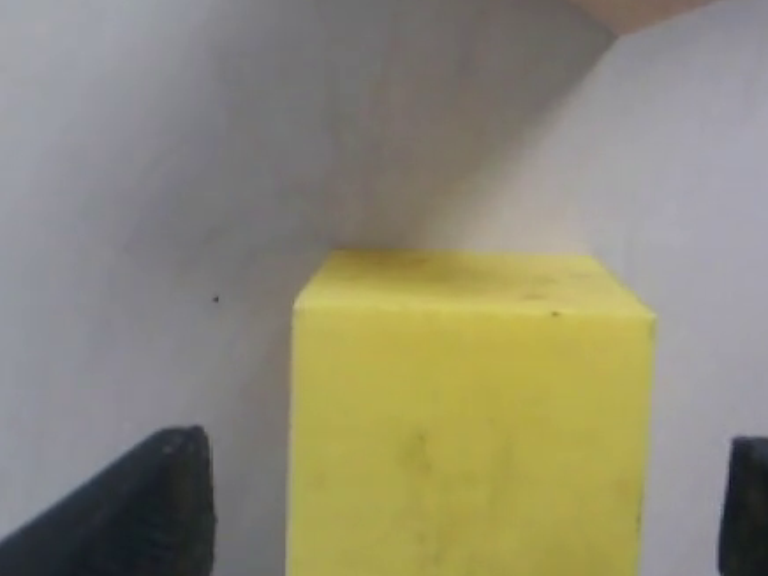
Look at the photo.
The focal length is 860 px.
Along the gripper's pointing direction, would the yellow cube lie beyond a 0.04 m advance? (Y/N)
N
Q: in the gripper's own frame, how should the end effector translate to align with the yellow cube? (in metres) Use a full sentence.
The planar move that aligns the end effector with the yellow cube is 0.002 m to the left and 0.006 m up.
